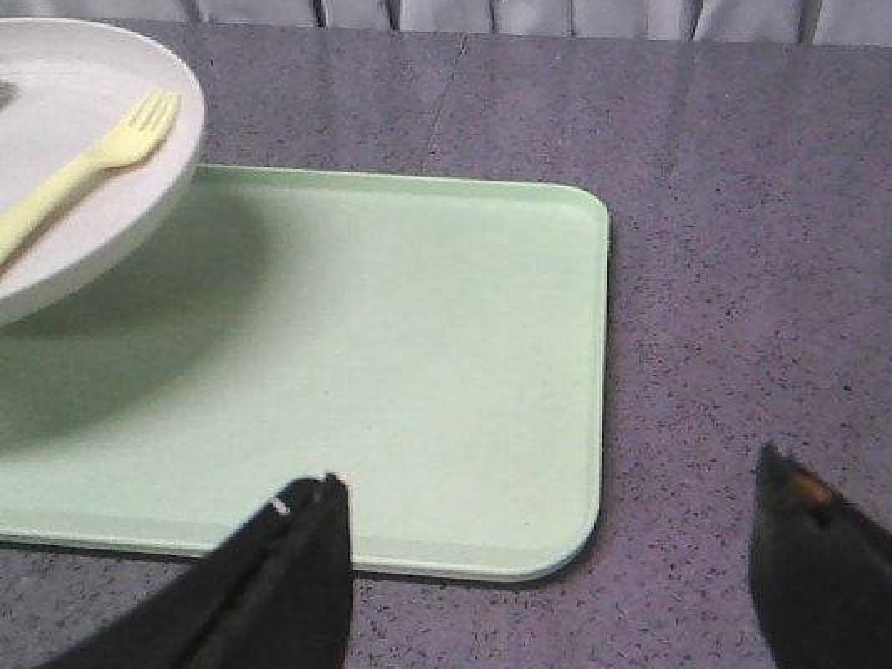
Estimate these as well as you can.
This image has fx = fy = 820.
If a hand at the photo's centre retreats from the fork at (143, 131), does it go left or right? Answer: Right
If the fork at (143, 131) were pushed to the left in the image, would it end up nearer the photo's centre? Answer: No
